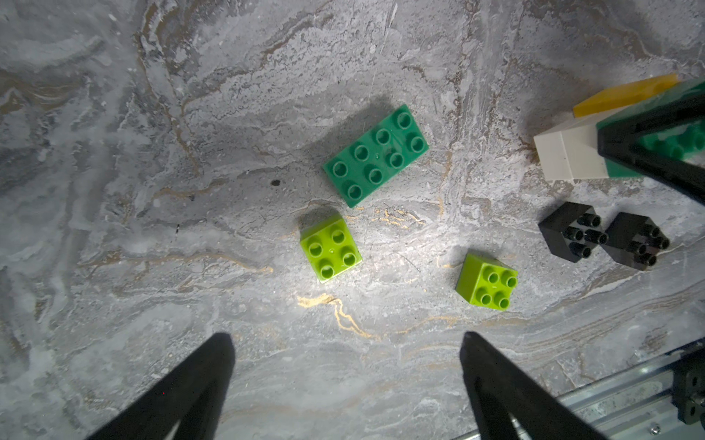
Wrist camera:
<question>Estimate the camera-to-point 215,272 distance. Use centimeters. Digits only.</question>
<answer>16.6</answer>
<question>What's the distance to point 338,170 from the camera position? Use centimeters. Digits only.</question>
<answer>14.7</answer>
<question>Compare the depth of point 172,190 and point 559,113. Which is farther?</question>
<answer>point 559,113</answer>
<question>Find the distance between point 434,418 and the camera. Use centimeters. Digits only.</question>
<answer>21.8</answer>
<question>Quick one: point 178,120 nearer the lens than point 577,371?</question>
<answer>yes</answer>
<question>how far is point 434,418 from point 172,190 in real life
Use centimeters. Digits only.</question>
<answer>26.7</answer>
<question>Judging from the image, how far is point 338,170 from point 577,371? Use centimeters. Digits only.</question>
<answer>29.2</answer>
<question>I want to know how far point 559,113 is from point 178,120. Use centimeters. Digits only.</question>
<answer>26.2</answer>
